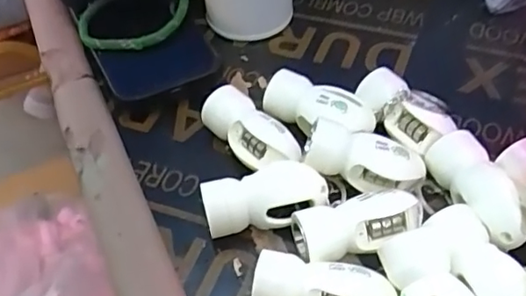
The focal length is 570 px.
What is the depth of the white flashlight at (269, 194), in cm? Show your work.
Endpoints: (206, 215), (326, 181)
Real size ≈ 6.7 cm
Apparent size = sqrt((326 - 206)^2 + (215 - 181)^2) = 125 px
Distance = focal length * real size / apparent size = 570 * 6.7 / 125 = 30.6 cm
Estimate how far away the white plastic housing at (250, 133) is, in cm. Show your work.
Endpoints: (222, 86), (297, 161)
Real size ≈ 6.3 cm
Apparent size = sqrt((297 - 222)^2 + (161 - 86)^2) = 106 px
Distance = focal length * real size / apparent size = 570 * 6.3 / 106 = 33.9 cm
